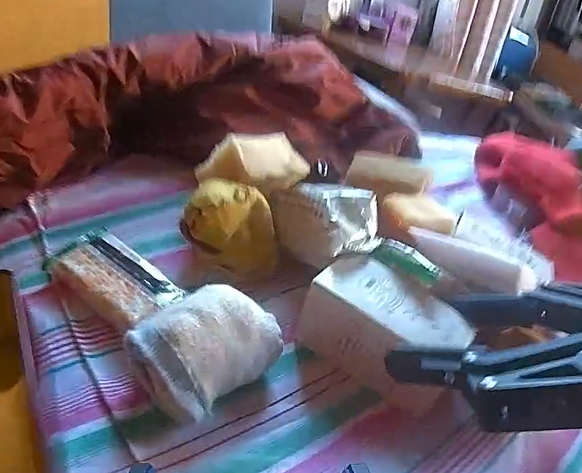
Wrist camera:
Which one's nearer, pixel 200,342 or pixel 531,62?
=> pixel 200,342
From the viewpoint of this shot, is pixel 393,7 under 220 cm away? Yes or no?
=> yes
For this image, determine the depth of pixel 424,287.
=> 26.4 cm
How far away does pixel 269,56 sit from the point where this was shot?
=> 43.7 cm
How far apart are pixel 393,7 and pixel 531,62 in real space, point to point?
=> 94.8 cm
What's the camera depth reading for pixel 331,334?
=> 25.4 cm
